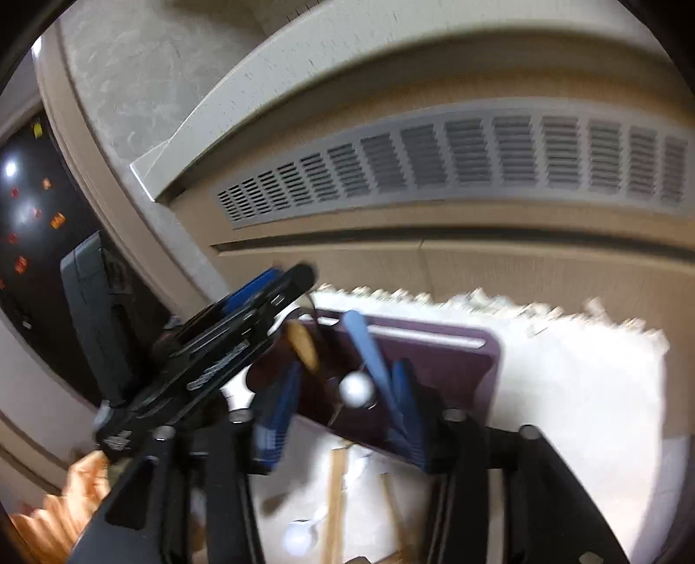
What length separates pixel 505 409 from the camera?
198 millimetres

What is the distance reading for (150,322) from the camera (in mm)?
1582

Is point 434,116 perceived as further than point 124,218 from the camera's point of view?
No

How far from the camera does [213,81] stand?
47.4 centimetres

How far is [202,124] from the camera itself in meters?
0.229

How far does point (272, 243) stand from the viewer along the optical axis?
41.2cm

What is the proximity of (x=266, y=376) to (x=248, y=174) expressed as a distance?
0.800 ft

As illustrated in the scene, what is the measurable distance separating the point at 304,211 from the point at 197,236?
0.347m

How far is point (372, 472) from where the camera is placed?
208mm

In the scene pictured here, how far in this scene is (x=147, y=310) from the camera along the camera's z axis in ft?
5.119

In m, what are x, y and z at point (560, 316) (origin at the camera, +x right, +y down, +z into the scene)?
(0.230, 0.024, 0.218)

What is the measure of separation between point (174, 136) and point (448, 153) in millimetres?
342

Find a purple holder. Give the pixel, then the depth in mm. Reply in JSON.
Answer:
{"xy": [439, 347], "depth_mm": 168}

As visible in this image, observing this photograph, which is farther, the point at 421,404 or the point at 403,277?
the point at 403,277

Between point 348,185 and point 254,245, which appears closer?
point 348,185

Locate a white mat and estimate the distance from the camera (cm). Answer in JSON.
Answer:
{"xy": [564, 390], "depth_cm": 17.7}

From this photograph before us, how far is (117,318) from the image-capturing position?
93mm

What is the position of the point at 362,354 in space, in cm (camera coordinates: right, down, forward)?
(1.1, 4.4, 19.0)

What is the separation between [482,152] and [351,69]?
120mm
